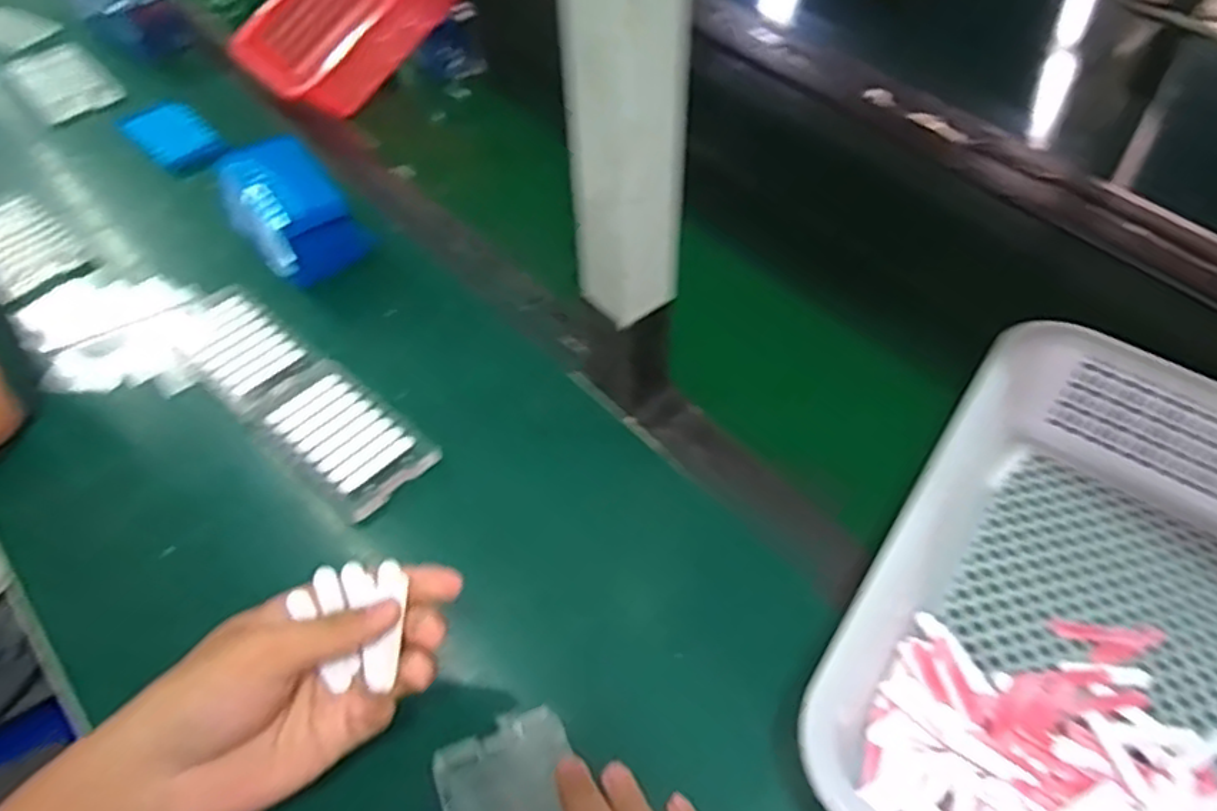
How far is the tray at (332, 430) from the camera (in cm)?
54.2
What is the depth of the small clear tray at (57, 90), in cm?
80.3
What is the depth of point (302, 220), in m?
0.62
